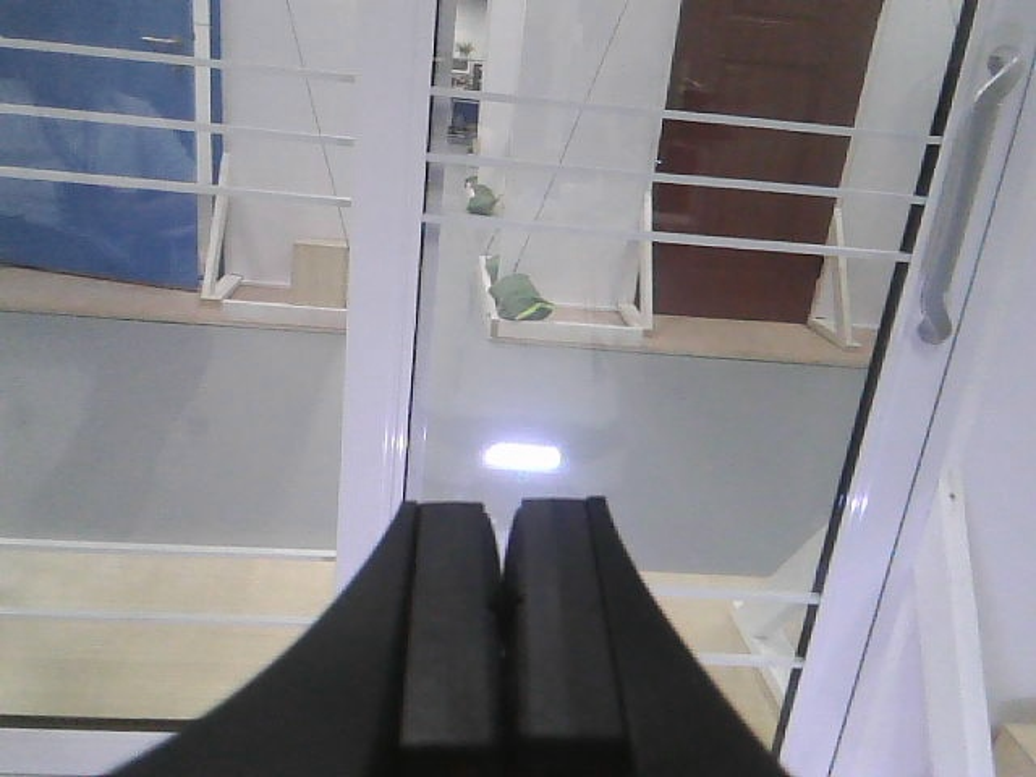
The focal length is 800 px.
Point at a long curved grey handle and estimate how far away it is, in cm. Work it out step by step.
Position in the image: (1006, 63)
Endpoints: (925, 340), (1005, 45)
Span in the image = √((1005 − 925)² + (340 − 45)²) = 306 px
Physical span ≈ 31.2 cm
Distance = focal length × physical span / span in the image = 800 × 31.2 / 306 = 81.6 cm
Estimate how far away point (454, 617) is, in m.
0.085
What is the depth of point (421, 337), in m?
0.873
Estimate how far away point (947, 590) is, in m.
0.993
